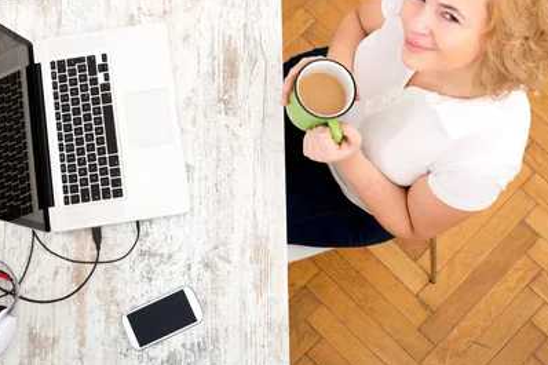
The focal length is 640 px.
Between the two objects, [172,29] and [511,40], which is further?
[172,29]

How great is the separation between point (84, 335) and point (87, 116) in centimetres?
40

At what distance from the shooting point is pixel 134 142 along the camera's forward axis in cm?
119

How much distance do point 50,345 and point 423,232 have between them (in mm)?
726

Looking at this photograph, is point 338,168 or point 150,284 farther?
point 338,168

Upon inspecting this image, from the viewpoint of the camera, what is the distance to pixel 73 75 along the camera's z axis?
1201 mm

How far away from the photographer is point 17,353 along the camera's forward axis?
3.73 feet

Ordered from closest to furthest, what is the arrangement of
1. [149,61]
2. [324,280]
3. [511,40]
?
1. [511,40]
2. [149,61]
3. [324,280]

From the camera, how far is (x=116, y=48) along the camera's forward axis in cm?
121

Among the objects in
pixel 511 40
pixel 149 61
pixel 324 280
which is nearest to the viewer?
pixel 511 40

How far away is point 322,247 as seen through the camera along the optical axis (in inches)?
57.2

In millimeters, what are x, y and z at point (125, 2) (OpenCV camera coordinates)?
(-293, -357, 1245)

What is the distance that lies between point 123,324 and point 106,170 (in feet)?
0.92

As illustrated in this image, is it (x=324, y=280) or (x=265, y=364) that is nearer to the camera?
(x=265, y=364)

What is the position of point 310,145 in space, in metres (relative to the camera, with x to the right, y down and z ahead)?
(0.06, -0.07, 1.15)

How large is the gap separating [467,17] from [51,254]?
2.74 feet

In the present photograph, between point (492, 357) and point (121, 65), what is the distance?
1430 millimetres

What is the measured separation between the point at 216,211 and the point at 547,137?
53.1 inches

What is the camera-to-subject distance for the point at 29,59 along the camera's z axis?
1.20 metres

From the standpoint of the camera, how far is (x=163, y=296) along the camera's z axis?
116 centimetres

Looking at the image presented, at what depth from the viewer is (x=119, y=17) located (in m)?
1.24

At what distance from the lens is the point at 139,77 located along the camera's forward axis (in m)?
1.21

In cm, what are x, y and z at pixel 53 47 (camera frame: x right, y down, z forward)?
(-43, -26, 122)
